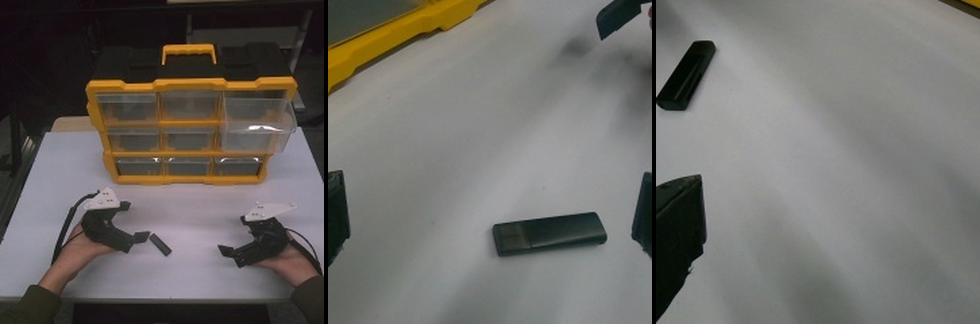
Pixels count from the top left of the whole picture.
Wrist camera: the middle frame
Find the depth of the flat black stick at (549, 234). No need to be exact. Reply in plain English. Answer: Relative to the camera, the flat black stick at (549, 234) sits at a depth of 16cm.
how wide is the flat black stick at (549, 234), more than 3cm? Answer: nope
